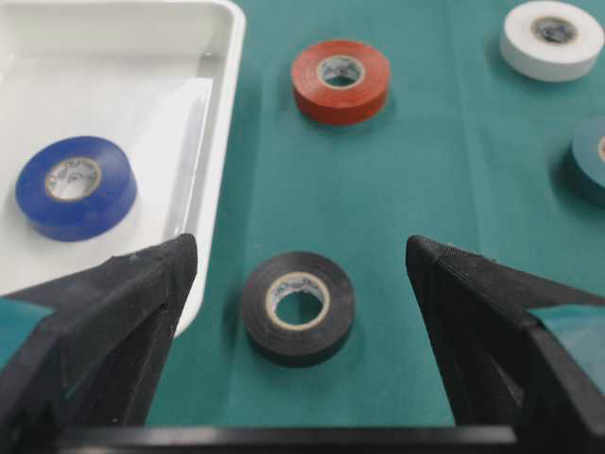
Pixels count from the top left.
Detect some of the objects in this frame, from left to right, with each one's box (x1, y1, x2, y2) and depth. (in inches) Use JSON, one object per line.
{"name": "white plastic tray", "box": [0, 0, 245, 334], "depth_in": 18.9}
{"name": "blue tape roll", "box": [16, 136, 136, 241], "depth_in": 16.4}
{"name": "black tape roll", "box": [242, 252, 354, 367], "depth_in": 13.1}
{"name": "red tape roll", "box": [291, 41, 390, 125], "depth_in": 18.6}
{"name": "white tape roll", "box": [500, 1, 605, 82], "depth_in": 18.3}

